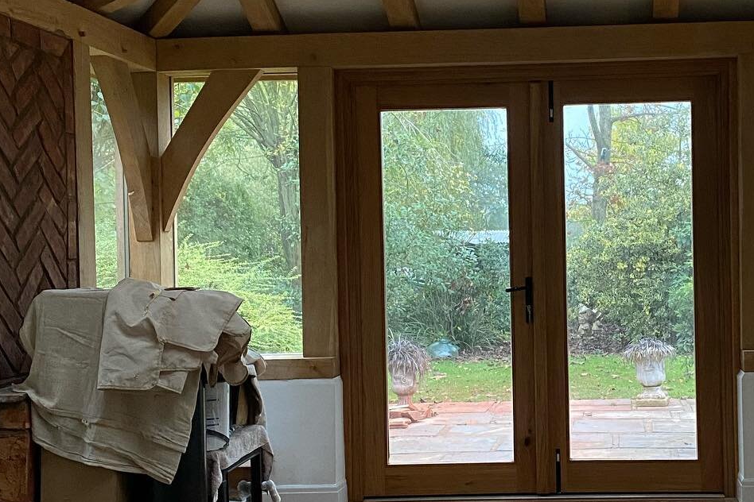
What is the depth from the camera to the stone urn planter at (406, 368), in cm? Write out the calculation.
Opposite edges: (408, 339), (408, 406)
Physical size across the view ≈ 35.9 cm
Apparent size = 406 − 339 = 67 px
Focal length ≈ 1100 px
Distance from the camera = focal length × physical size / apparent size = 1100 × 35.9 / 67 = 589.4 cm
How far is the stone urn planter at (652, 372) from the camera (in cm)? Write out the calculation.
Opposite edges: (649, 337), (649, 406)
Physical size across the view ≈ 36.3 cm
Apparent size = 406 − 337 = 69 px
Distance from the camera = focal length × physical size / apparent size = 1100 × 36.3 / 69 = 578.7 cm
